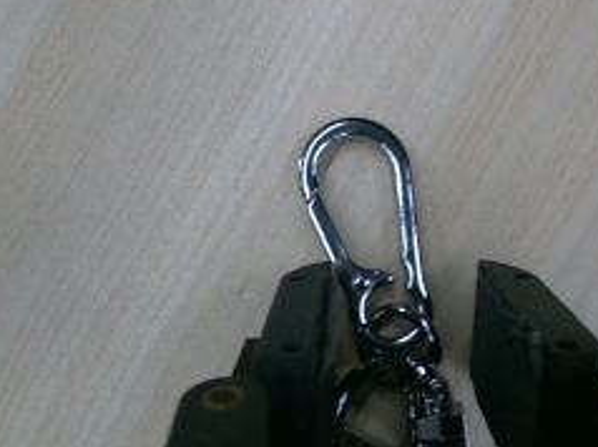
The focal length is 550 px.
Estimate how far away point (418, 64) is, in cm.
10.9
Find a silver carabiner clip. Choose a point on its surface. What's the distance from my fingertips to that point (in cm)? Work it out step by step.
Where the fingertips would meet: pixel (408, 305), depth ≈ 11.4 cm
Silver carabiner clip: pixel (363, 280), depth ≈ 10.6 cm
Ahead = object depth - fingertip depth = 10.6 - 11.4 = -0.8 cm
Right of the fingertips ≈ -0.9 cm
Down from the fingertips ≈ -0.5 cm
Straight-line distance = sqrt(ahead^2 + right^2 + down^2) = sqrt((-0.8)^2 + (-0.9)^2 + (-0.5)^2) = 1.3 cm
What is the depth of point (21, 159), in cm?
11.0
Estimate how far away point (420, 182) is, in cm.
11.0
